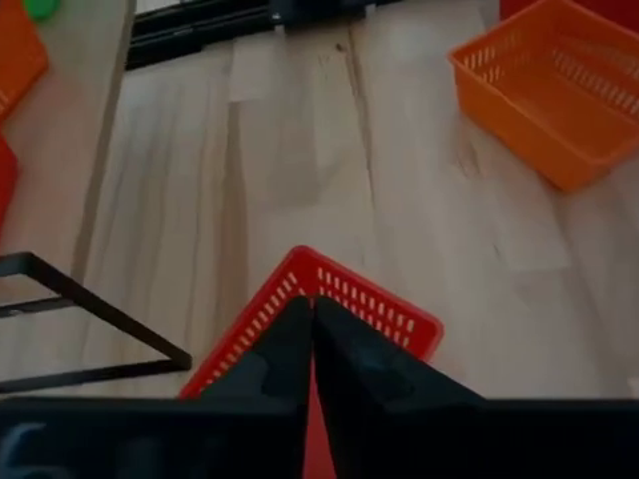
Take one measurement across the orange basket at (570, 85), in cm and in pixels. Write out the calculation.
True size ≈ 12.1 cm
Edges: (516, 152), (616, 26)
Size in the image = √((616 − 516)² + (152 − 26)²) = 161 px
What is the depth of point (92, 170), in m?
0.26
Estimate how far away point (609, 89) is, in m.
0.36
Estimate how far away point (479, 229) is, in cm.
33.9
